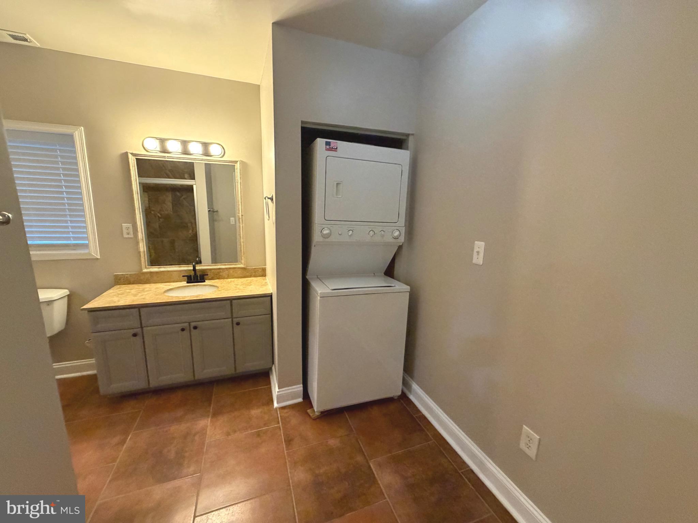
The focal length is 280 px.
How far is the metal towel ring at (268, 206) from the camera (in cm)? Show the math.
Endpoints: (268, 195), (269, 220)
Physical size: about 16.7 cm
Apparent size = sqrt((269 - 268)^2 + (220 - 195)^2) = 25 px
Distance = focal length * physical size / apparent size = 280 * 16.7 / 25 = 187.0 cm
